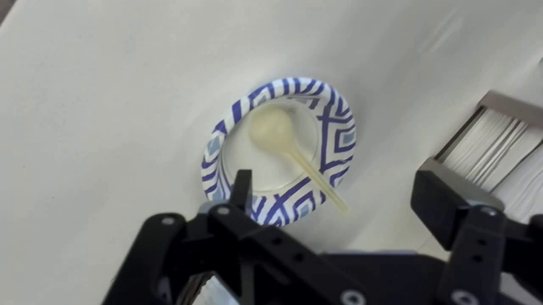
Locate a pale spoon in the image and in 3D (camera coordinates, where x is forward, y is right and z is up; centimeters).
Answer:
(271, 128), at (28.6, -0.1, 2.3)

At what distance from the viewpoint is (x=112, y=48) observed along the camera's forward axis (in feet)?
0.707

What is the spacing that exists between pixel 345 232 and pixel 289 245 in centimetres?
36.3

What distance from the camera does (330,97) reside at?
0.261m

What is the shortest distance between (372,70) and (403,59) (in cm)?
3.8

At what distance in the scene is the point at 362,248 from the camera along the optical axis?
1.536 ft

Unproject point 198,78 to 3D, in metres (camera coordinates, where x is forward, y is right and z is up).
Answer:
(0.249, -0.059, 0.060)

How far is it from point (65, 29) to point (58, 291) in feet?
0.780

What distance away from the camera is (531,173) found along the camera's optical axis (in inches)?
14.43

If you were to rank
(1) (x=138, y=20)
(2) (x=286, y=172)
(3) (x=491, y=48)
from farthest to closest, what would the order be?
(3) (x=491, y=48) > (2) (x=286, y=172) > (1) (x=138, y=20)

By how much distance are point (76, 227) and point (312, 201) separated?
0.705 feet

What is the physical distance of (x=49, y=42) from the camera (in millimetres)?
200

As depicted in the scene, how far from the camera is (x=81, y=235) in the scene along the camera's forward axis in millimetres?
273

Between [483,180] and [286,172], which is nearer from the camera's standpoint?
[286,172]

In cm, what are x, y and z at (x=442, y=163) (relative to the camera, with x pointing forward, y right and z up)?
(42.4, 23.1, -1.4)

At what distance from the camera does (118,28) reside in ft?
0.692

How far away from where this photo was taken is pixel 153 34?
0.725ft

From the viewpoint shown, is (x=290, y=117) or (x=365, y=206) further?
(x=365, y=206)
